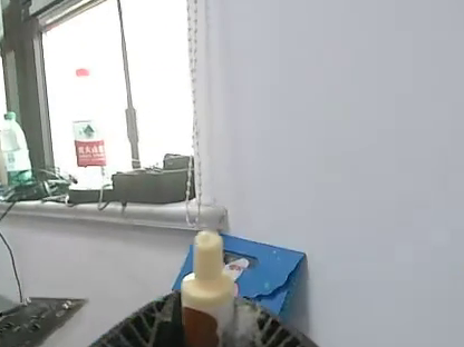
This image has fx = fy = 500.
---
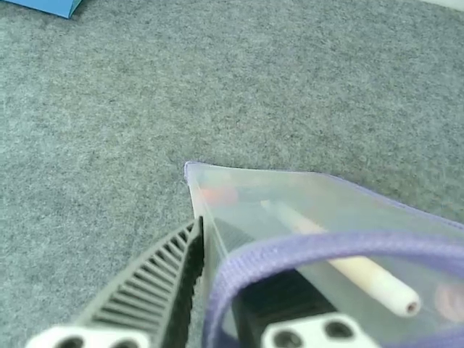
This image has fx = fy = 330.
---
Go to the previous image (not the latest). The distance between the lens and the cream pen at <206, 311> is 0.11 metres.
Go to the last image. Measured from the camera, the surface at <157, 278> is 0.10 metres away.
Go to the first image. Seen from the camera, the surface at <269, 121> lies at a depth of 0.62 metres.
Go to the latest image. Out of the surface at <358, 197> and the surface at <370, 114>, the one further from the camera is the surface at <370, 114>.
